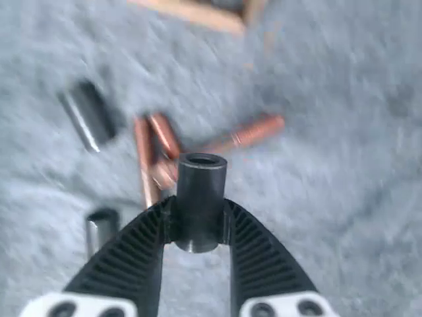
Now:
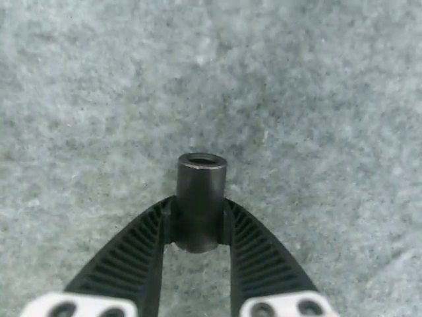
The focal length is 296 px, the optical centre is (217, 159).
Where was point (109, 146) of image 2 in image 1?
[298, 250]
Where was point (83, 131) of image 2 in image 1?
[287, 236]
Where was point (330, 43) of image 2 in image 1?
out of view
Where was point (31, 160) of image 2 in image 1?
hidden
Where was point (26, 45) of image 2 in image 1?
[281, 175]
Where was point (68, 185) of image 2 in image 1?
hidden
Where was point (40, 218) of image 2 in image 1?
hidden
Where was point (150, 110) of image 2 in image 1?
[334, 241]
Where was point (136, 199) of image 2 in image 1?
hidden
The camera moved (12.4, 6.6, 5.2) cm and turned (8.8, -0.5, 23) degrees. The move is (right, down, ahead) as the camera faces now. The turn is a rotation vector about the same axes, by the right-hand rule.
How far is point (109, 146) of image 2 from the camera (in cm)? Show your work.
In image 1: (298, 250)
Lens distortion: small
Without the rotation = (298, 250) rotated by (-8.8, 0.5, -23) degrees = (345, 259)
Disparity in x = 345 - 109 = 236 px
Pixels from centre = 345 - 217 = 128 px
Depth = (focal length · move right - pixels from centre · move ahead) / disparity = (296 · 12.4 - 128 · 5.2) / 236 = (3670.4 - 665.6) / 236 = 3004.8 / 236 = 12.7 cm
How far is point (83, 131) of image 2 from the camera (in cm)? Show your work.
In image 1: (287, 236)
Lens distortion: small
Without the rotation = (287, 236) rotated by (-8.8, 0.5, -23) degrees = (328, 249)
Disparity in x = 328 - 83 = 245 px
Pixels from centre = 328 - 217 = 111 px
Depth = (focal length · move right - pixels from centre · move ahead) / disparity = (296 · 12.4 - 111 · 5.2) / 245 = (3670.4 - 577.2) / 245 = 3093.2 / 245 = 12.6 cm
